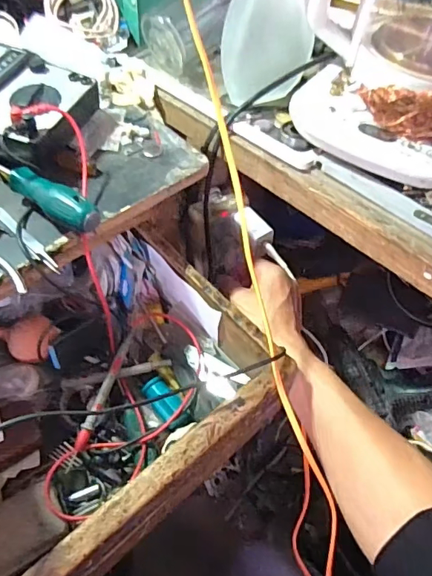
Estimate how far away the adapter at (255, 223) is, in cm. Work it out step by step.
Endpoints: (236, 211), (264, 245)
Physical size: about 5.1 cm
Apparent size = sqrt((264 - 236)^2 + (245 - 211)^2) = 44 px
Focal length: about 470 px
Depth = focal length * physical size / apparent size = 470 * 5.1 / 44 = 54.5 cm
